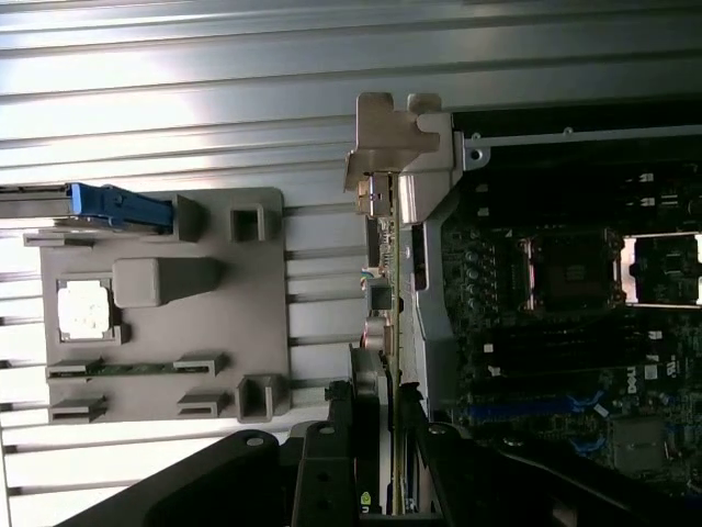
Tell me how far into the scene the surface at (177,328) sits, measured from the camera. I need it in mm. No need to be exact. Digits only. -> 392
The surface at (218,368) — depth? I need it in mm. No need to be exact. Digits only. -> 379
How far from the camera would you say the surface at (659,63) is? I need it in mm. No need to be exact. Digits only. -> 393
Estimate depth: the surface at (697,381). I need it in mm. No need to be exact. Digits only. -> 389
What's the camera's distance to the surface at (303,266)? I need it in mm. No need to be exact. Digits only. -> 395
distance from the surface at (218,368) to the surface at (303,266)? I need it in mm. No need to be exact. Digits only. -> 117
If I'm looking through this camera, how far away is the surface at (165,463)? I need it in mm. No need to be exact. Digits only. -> 401
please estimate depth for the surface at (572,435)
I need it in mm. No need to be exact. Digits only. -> 387
